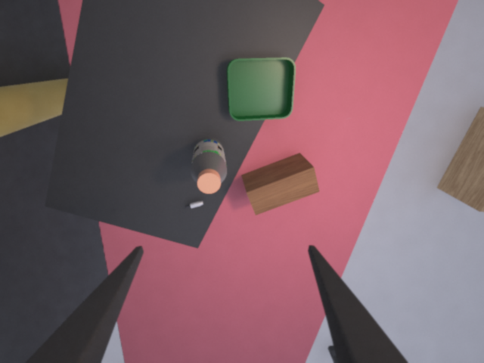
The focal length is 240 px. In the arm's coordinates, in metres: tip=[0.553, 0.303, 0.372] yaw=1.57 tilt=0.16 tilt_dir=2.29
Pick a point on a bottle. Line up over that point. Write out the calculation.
Bottle: at (209, 165)
Spot straight below the gripper: (214, 129)
Error right in the image ~ -0.011 m
Error up in the image ~ -0.022 m
Image right, in the arm's axes = (cos(yaw), sin(yaw)) = (cos(1.57), sin(1.57)) = (0.001, 1.000)
Image up, in the arm's axes = (-sin(yaw), cos(yaw)) = (-1.000, 0.001)
Move = error right * image right + error up * image up = -0.011 * (0.001, 1.000) + (-0.022) * (-1.000, 0.001) = (0.022, -0.011) m
Goal = tip + move = (0.553, 0.303) + (0.022, -0.011) = (0.575, 0.292) m
Length of the move = sqrt(0.022**2 + (-0.011)**2) = 0.025 m
Lined up already (within 0.02 m)? 0.025 >= 0.02, so no
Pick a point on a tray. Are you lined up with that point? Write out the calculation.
Tray: at (260, 88)
Spot straight below the gripper: (214, 129)
Error right in the image ~ 0.076 m
Error up in the image ~ 0.063 m
Image right, in the arm's axes = (cos(yaw), sin(yaw)) = (cos(1.57), sin(1.57)) = (0.001, 1.000)
Image up, in the arm's axes = (-sin(yaw), cos(yaw)) = (-1.000, 0.001)
Move = error right * image right + error up * image up = 0.076 * (0.001, 1.000) + 0.063 * (-1.000, 0.001) = (-0.063, 0.076) m
Goal = tip + move = (0.553, 0.303) + (-0.063, 0.076) = (0.490, 0.379) m
Length of the move = sqrt((-0.063)**2 + 0.076**2) = 0.099 m
Lined up (within 0.02 m)? 0.099 >= 0.02, so no
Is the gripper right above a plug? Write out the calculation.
Plug: at (194, 204)
Spot straight below the gripper: (214, 129)
Error right in the image ~ -0.045 m
Error up in the image ~ -0.141 m
Image right, in the arm's axes = (cos(yaw), sin(yaw)) = (cos(1.57), sin(1.57)) = (0.001, 1.000)
Image up, in the arm's axes = (-sin(yaw), cos(yaw)) = (-1.000, 0.001)
Move = error right * image right + error up * image up = -0.045 * (0.001, 1.000) + (-0.141) * (-1.000, 0.001) = (0.141, -0.045) m
Goal = tip + move = (0.553, 0.303) + (0.141, -0.045) = (0.694, 0.258) m
Length of the move = sqrt(0.141**2 + (-0.045)**2) = 0.148 m
Lined up (within 0.02 m)? 0.148 >= 0.02, so no
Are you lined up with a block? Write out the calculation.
Block: at (280, 183)
Spot straight below the gripper: (214, 129)
Error right in the image ~ 0.101 m
Error up in the image ~ -0.075 m
Image right, in the arm's axes = (cos(yaw), sin(yaw)) = (cos(1.57), sin(1.57)) = (0.001, 1.000)
Image up, in the arm's axes = (-sin(yaw), cos(yaw)) = (-1.000, 0.001)
Move = error right * image right + error up * image up = 0.101 * (0.001, 1.000) + (-0.075) * (-1.000, 0.001) = (0.075, 0.101) m
Goal = tip + move = (0.553, 0.303) + (0.075, 0.101) = (0.628, 0.404) m
Length of the move = sqrt(0.075**2 + 0.101**2) = 0.126 m
Lined up (within 0.02 m)? 0.126 >= 0.02, so no
